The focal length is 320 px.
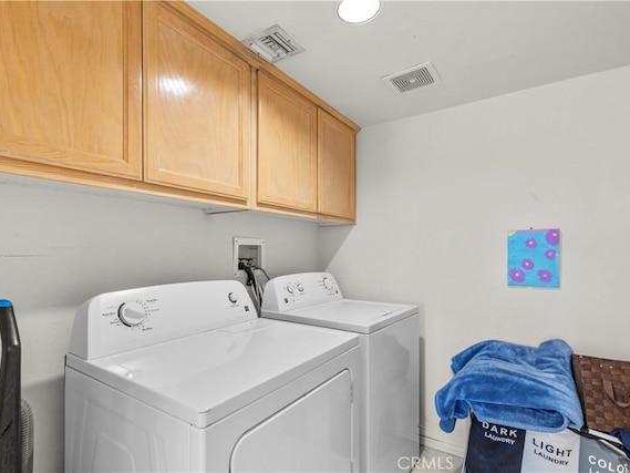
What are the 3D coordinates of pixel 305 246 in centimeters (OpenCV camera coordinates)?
(-8, 8, 251)

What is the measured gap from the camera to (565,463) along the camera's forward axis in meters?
1.28

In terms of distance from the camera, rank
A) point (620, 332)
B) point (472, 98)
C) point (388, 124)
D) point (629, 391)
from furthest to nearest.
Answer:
1. point (388, 124)
2. point (472, 98)
3. point (620, 332)
4. point (629, 391)

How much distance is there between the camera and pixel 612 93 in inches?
66.2

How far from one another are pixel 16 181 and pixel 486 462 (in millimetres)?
2125

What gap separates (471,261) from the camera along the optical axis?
2047 mm

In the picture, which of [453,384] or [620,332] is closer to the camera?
[453,384]

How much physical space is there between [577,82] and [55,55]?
2.37 meters

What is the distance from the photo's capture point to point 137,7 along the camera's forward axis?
1088 mm

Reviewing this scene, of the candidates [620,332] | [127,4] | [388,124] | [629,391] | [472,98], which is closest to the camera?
[127,4]

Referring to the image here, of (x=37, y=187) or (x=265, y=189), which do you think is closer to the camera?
(x=37, y=187)

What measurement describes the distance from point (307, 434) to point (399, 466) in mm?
1091

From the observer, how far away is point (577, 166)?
69.4 inches

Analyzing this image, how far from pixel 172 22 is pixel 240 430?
140 centimetres

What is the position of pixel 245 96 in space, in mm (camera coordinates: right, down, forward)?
(-327, -652, 1487)

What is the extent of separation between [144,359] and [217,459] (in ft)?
1.59

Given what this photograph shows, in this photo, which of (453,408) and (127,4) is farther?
(453,408)

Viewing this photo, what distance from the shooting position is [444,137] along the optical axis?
2.14 metres

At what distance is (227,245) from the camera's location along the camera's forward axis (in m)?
1.86

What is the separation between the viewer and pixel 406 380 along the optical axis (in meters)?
1.85

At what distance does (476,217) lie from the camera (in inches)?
80.1

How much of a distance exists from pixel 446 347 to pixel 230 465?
5.61 ft

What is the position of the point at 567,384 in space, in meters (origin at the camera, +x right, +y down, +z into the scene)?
(1.04, 0.61, 1.32)
